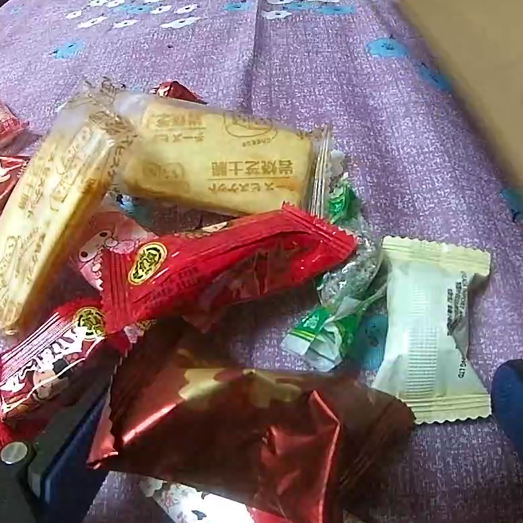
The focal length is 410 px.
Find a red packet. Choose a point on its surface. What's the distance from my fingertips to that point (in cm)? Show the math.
Where the fingertips would meet: pixel (322, 355), depth ≈ 12.9 cm
Red packet: pixel (205, 270), depth ≈ 10.1 cm
Forward = object depth − fingertip depth = 10.1 − 12.9 = -2.8 cm
Right of the fingertips ≈ -3.0 cm
Down from the fingertips ≈ -2.9 cm
Straight-line distance = √(forward² + right² + down²) = √((-2.8)² + (-3.0)² + (-2.9)²) = 5.0 cm
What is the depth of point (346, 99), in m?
0.184
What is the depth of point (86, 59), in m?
0.228
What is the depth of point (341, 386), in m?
0.081
